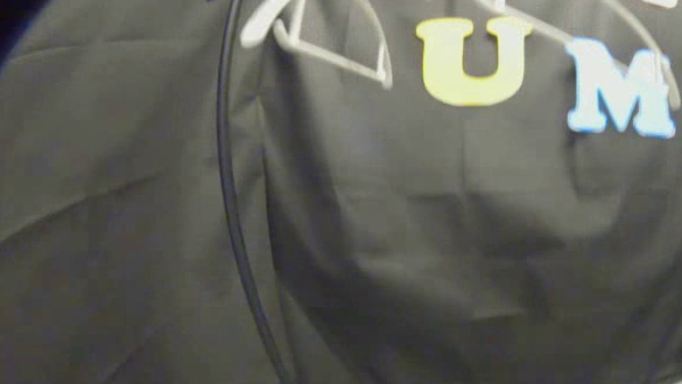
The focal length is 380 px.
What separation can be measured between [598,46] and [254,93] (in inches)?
39.30

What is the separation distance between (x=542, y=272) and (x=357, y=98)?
2.474 ft

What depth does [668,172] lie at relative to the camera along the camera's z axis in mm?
751

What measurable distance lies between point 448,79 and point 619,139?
0.517m

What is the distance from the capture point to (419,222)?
3.173 ft

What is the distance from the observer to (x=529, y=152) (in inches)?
34.91

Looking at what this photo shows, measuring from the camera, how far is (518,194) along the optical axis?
2.873 feet

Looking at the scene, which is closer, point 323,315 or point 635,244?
point 635,244

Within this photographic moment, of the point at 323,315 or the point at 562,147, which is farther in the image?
the point at 323,315

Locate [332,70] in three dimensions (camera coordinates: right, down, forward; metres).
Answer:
(-0.052, -0.395, 1.048)

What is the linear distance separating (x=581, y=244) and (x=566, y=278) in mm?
116

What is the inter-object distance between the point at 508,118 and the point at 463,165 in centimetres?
19.3

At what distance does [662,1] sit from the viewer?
71.3 centimetres

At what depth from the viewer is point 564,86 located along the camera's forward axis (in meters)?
0.855

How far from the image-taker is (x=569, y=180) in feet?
2.764

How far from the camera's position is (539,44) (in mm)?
881

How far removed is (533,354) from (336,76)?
107.3 centimetres

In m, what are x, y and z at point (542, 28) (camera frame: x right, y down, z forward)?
(0.509, -0.566, 0.874)

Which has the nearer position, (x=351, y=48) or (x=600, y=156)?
(x=600, y=156)

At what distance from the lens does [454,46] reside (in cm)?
97.0

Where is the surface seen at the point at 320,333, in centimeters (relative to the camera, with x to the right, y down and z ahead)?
(-9.3, 48.7, 111.0)
